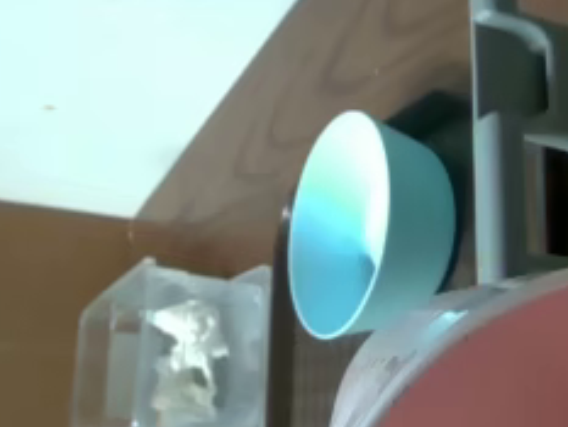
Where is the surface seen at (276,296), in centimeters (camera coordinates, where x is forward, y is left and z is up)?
(58.4, 0.5, -6.2)

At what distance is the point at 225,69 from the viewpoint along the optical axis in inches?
31.34

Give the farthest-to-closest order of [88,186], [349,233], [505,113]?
[88,186] > [349,233] > [505,113]

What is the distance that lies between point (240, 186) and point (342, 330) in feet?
1.23

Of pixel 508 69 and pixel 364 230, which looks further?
pixel 364 230

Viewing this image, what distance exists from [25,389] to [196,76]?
0.57 m

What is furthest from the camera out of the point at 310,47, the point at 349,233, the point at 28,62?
the point at 28,62

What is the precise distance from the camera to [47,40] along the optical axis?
2.495 feet

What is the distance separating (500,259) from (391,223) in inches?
6.44

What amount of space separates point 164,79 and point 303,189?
399 mm

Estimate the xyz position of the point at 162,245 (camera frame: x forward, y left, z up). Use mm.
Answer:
(1032, 157, -42)

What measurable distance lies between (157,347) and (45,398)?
498 millimetres

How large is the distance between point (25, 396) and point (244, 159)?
0.59 metres

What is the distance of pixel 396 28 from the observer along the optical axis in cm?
49.3

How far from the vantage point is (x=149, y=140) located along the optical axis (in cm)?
96.8

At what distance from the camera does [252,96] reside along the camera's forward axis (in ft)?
2.48

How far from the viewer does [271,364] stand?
57.0 centimetres

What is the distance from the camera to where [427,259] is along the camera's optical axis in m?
0.38

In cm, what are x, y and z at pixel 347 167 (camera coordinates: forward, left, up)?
(45.7, -3.7, 2.6)

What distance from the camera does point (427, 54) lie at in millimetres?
451

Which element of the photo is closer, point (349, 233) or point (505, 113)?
point (505, 113)

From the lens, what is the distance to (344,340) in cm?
48.7

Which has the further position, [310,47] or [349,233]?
[310,47]
